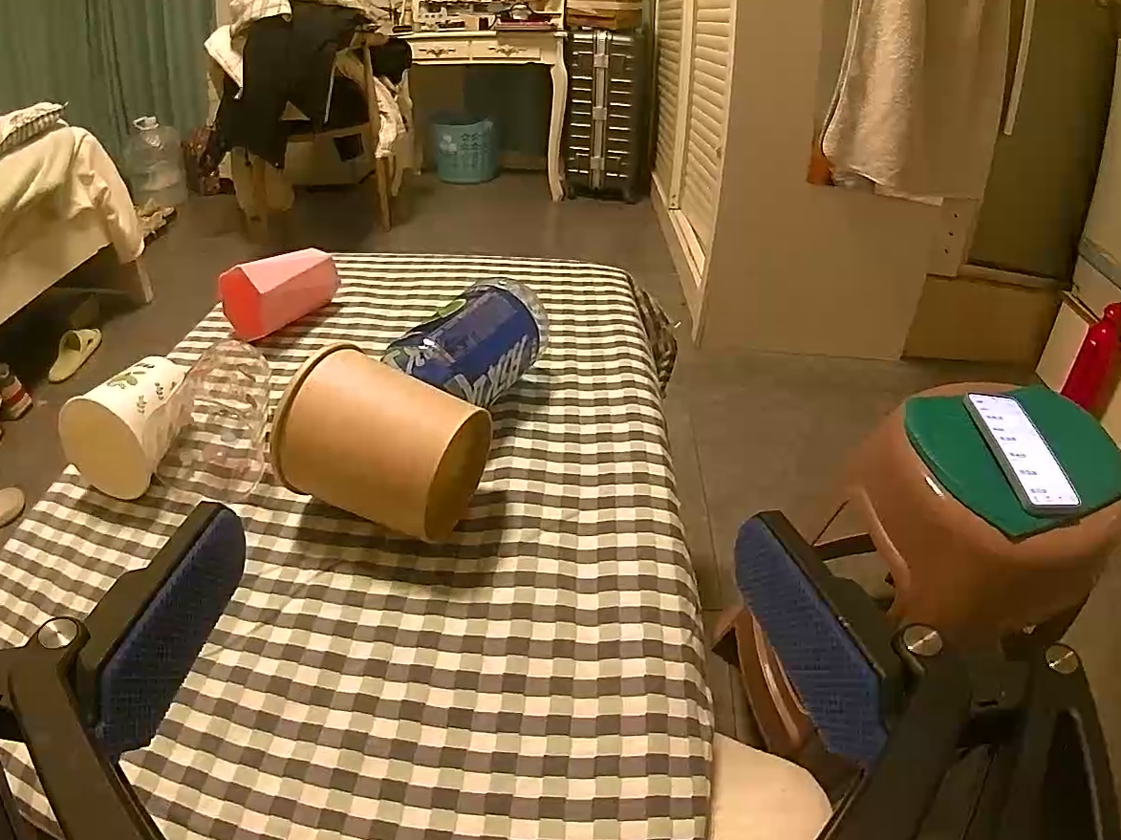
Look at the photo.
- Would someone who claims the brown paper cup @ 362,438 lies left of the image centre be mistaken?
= no
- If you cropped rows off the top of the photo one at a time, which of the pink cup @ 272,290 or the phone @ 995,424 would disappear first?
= the pink cup
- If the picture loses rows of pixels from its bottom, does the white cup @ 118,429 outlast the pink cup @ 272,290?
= no
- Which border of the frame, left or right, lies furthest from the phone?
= left
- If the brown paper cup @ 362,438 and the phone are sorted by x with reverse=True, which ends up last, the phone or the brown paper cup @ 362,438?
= the brown paper cup
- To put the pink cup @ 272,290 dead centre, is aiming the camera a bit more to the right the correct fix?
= no
